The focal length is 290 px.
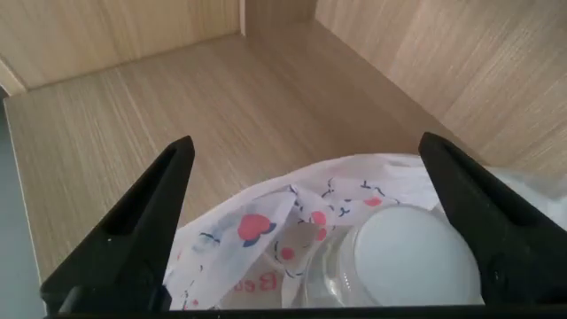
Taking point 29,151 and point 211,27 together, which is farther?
point 211,27

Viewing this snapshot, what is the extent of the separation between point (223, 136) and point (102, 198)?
0.126 meters

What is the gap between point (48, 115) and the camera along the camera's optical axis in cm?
30.9

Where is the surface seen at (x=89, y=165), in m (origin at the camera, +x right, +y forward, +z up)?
(-0.186, 0.276, -0.006)

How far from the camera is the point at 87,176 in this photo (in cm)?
26.9

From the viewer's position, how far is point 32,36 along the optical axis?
1.041 ft

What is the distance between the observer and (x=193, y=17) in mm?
397

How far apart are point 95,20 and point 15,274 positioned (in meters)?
0.278

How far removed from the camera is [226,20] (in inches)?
16.37

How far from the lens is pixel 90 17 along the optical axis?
0.333m

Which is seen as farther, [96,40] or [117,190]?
[96,40]

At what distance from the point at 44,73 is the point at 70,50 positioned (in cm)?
4.2

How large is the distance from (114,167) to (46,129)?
9.5 centimetres

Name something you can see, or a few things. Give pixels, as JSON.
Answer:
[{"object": "bottle", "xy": [403, 257]}]

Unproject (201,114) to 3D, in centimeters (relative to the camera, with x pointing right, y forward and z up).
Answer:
(-9.1, 32.3, 4.9)

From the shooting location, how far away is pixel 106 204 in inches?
10.07

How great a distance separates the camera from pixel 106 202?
0.256m
